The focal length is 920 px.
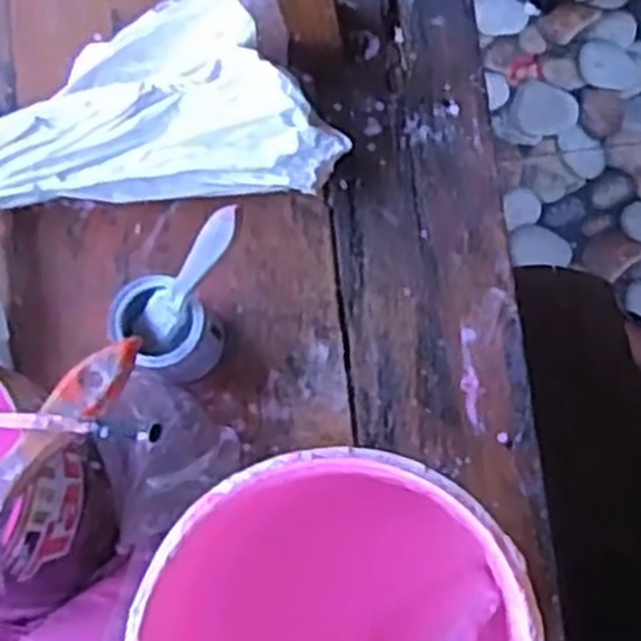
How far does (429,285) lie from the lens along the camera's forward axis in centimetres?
62.1

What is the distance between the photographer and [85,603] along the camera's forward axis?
57.4cm

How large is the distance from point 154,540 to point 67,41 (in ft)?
1.193

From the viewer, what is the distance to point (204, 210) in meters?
0.655

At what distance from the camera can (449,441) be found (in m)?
0.593

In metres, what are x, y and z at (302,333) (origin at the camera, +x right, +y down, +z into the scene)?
(-0.010, 0.009, 0.621)

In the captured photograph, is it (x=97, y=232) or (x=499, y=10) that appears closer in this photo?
(x=97, y=232)

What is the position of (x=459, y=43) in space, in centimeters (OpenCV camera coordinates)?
(10.2, -20.0, 66.2)

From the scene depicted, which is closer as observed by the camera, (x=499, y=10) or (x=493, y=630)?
(x=493, y=630)

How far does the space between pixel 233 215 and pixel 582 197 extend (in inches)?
38.21

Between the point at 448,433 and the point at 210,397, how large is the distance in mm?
158

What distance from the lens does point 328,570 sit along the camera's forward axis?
0.565 metres

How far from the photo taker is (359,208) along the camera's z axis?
0.638 m

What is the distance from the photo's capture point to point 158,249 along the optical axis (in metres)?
0.658

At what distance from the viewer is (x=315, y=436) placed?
59.9 cm

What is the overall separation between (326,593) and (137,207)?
29.0cm

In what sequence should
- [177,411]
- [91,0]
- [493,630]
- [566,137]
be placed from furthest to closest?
[566,137]
[91,0]
[177,411]
[493,630]

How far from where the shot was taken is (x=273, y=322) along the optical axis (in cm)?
62.7

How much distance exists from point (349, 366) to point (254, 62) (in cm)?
20.3

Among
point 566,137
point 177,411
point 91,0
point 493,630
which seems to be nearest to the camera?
point 493,630

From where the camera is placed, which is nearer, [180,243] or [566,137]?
[180,243]

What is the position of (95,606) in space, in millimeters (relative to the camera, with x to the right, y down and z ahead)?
(-133, 173, 571)

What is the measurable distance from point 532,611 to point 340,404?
24.0cm
